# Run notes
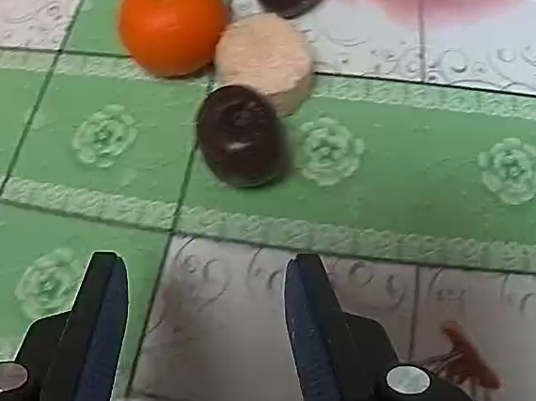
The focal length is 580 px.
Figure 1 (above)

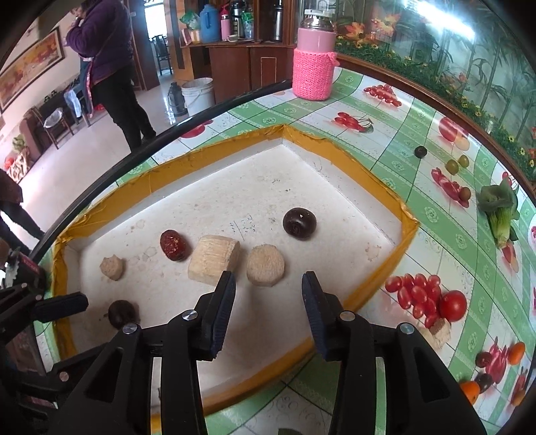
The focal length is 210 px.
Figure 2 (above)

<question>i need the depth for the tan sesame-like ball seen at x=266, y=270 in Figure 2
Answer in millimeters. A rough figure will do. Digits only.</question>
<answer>144</answer>
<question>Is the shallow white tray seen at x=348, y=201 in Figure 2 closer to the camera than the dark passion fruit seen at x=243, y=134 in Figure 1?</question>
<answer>Nope</answer>
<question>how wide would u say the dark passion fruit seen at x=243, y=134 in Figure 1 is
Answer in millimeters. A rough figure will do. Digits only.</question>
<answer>24</answer>
